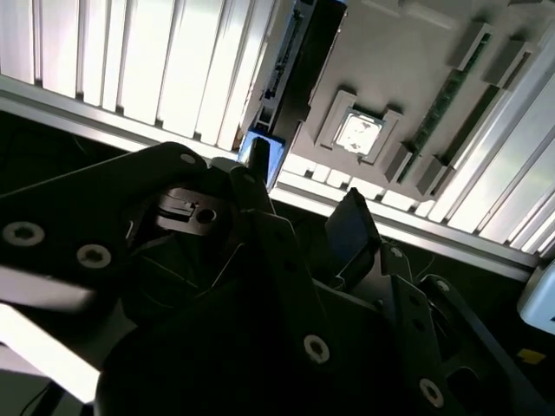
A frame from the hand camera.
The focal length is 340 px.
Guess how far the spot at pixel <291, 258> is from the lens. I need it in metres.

0.084 m

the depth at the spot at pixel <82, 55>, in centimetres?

31.1 cm

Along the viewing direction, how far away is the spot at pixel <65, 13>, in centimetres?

29.5 cm

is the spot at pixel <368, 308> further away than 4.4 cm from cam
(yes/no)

yes

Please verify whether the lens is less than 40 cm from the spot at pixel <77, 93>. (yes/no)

yes

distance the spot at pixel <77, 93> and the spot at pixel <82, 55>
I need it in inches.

1.5 in

